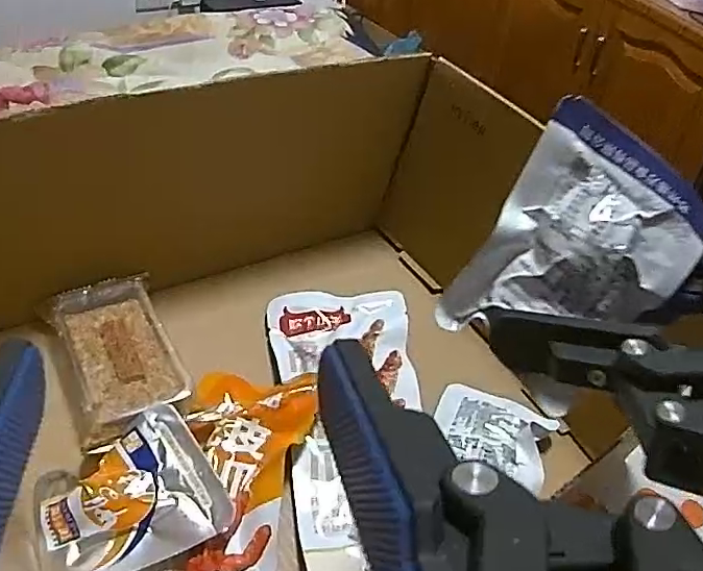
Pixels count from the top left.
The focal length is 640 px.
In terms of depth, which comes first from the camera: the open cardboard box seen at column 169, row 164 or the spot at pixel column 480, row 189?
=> Weighing the open cardboard box seen at column 169, row 164 against the spot at pixel column 480, row 189 for camera distance, the nearer is the open cardboard box seen at column 169, row 164.
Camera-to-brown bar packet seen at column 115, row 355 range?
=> In camera coordinates, the brown bar packet seen at column 115, row 355 has a depth of 29.2 cm.
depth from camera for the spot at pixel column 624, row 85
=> The spot at pixel column 624, row 85 lies at roughly 139.4 cm from the camera.
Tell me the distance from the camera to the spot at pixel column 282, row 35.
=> The spot at pixel column 282, row 35 appears at a camera distance of 133.3 cm.
